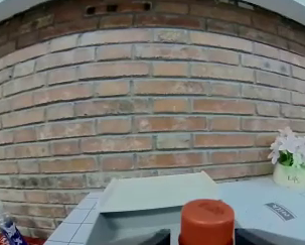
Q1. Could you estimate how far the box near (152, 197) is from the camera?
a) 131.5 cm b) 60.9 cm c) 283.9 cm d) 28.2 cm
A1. d

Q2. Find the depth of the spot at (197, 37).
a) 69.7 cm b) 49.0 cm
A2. b

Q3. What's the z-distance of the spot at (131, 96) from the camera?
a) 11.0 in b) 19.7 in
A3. b

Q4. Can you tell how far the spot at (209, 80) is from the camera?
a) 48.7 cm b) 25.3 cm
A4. a

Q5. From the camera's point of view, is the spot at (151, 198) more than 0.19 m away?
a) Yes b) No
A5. a

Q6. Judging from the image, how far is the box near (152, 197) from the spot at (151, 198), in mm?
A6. 5 mm.

